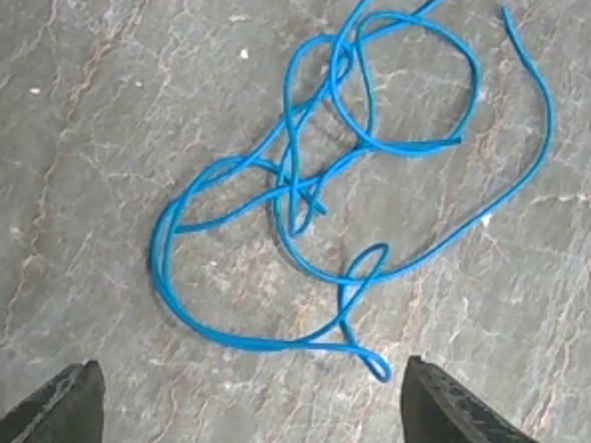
closest between point [562, 250] and point [46, 40] = point [46, 40]
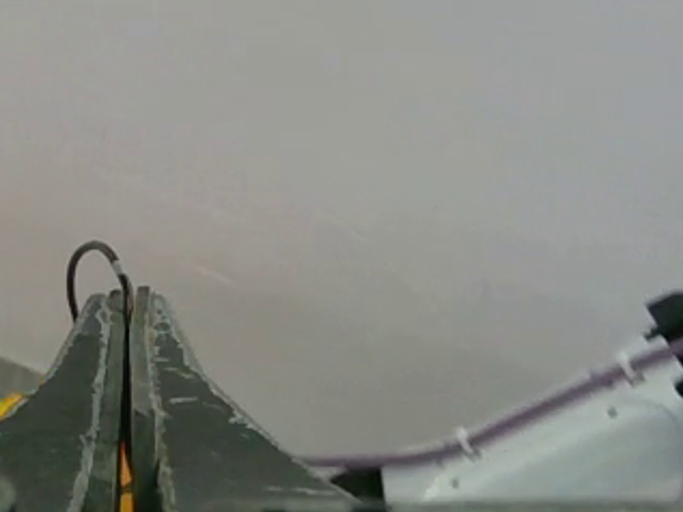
closest between point [494, 482] and point [507, 50] = point [494, 482]
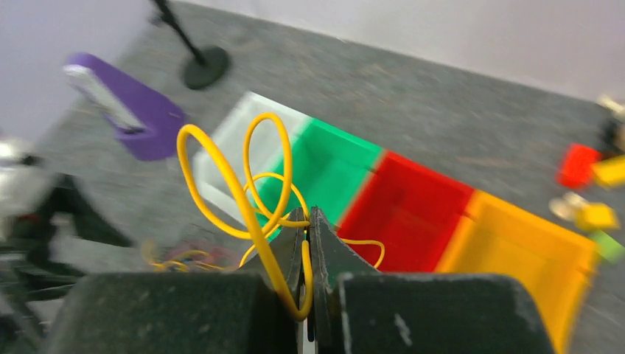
closest between point [438, 35] and point [146, 49] = point [438, 35]
